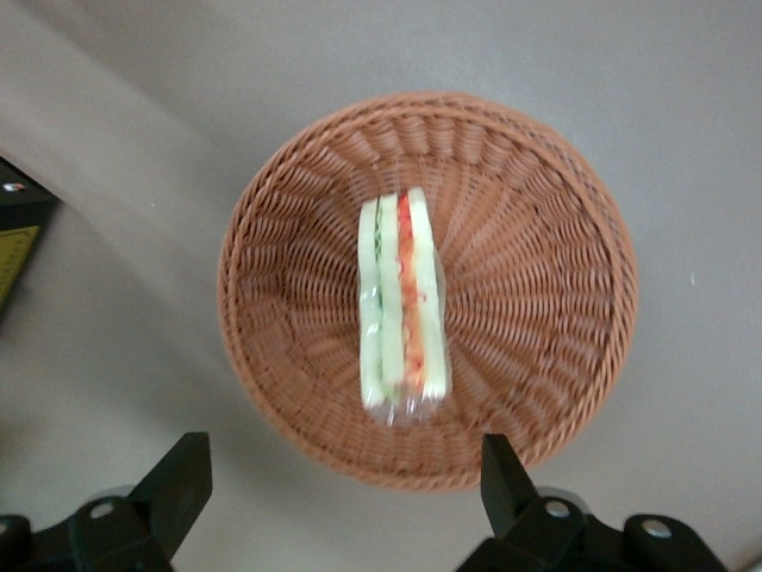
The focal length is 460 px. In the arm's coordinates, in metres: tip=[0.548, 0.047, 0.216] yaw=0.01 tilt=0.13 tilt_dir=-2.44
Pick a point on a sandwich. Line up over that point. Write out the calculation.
Sandwich: pixel (401, 304)
Going straight down, the gripper lands at: (381, 332)
Error right in the image ~ 0.011 m
Error up in the image ~ 0.015 m
Image right, in the arm's axes = (cos(yaw), sin(yaw)) = (cos(0.01), sin(0.01)) = (1.000, 0.010)
Image up, in the arm's axes = (-sin(yaw), cos(yaw)) = (-0.010, 1.000)
Move = error right * image right + error up * image up = 0.011 * (1.000, 0.010) + 0.015 * (-0.010, 1.000) = (0.011, 0.015) m
New position = tip + move = (0.548, 0.047) + (0.011, 0.015) = (0.559, 0.062) m
Length of the move = sqrt(0.011**2 + 0.015**2) = 0.019 m
Lined up before the move (within 0.02 m)? 0.019 < 0.02, so yes
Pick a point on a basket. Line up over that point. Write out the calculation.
Basket: pixel (536, 274)
Going straight down, the gripper lands at: (381, 332)
Error right in the image ~ 0.109 m
Error up in the image ~ 0.018 m
Image right, in the arm's axes = (cos(yaw), sin(yaw)) = (cos(0.01), sin(0.01)) = (1.000, 0.010)
Image up, in the arm's axes = (-sin(yaw), cos(yaw)) = (-0.010, 1.000)
Move = error right * image right + error up * image up = 0.109 * (1.000, 0.010) + 0.018 * (-0.010, 1.000) = (0.109, 0.019) m
New position = tip + move = (0.548, 0.047) + (0.109, 0.019) = (0.657, 0.066) m
Length of the move = sqrt(0.109**2 + 0.019**2) = 0.111 m
Lined up before the move (within 0.02 m)? 0.111 >= 0.02, so no
